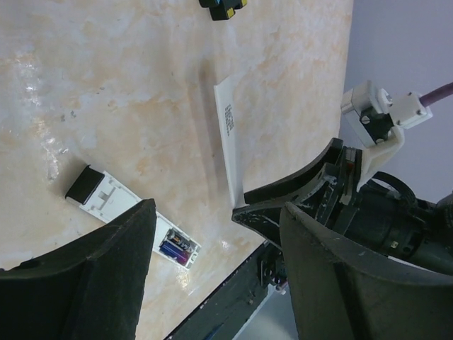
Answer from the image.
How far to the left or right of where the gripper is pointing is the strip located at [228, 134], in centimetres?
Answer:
right 1.3
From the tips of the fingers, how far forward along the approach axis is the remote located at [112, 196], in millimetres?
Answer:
43
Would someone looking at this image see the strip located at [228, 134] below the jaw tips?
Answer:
no
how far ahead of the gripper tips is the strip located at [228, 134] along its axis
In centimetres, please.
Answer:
13.7
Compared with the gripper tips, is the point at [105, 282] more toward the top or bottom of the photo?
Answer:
bottom
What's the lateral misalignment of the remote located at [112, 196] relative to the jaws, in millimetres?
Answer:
left 72
